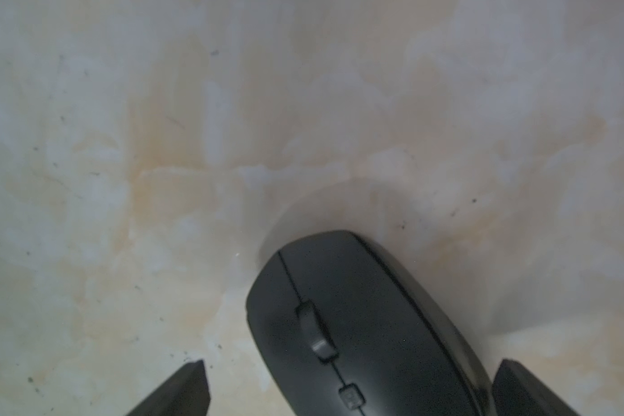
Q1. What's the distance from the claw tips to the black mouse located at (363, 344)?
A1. 0.015 meters.

